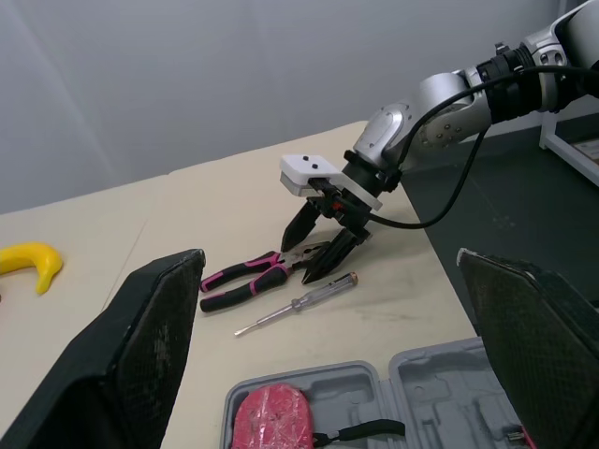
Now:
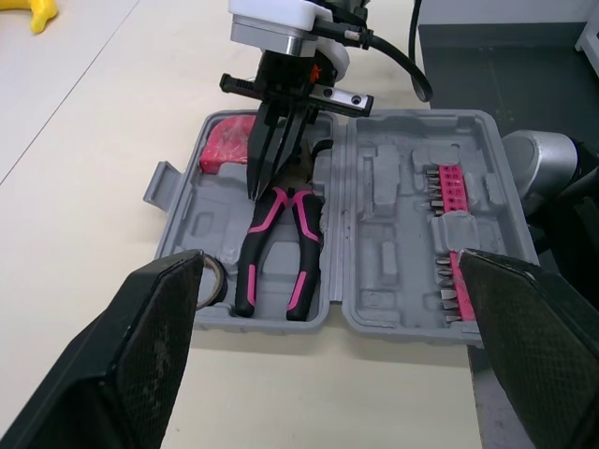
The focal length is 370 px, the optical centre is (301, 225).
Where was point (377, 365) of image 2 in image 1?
out of view
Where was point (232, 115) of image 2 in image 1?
[256, 386]
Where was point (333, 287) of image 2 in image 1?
out of view
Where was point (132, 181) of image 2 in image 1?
out of view
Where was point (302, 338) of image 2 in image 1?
out of view
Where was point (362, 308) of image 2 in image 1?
out of view
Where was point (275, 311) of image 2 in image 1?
out of view
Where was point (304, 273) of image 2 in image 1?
out of view
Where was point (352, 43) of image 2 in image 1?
moved
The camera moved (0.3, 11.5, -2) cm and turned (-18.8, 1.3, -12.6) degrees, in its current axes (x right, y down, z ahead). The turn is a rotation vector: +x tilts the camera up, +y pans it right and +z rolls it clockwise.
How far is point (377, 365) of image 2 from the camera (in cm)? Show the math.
Same point in image 1: out of view, so can't triangulate
Depth: about 21.5 cm
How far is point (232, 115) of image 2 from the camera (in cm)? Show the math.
Same point in image 1: (256, 386)
Lens distortion: small
Corrected for the turn = (256, 386) rotated by (18.8, -1.3, 12.6) degrees = (232, 244)
Shift in y = 244 - 115 = 129 px
Pixels from centre = 244 - 225 = 19 px
Depth = (focal length * move down - pixels from centre * move ahead) / shift = (370 * 11.5 - 19 * (-2)) / 129 = (4255 - (-38)) / 129 = 4293 / 129 = 33.3 cm
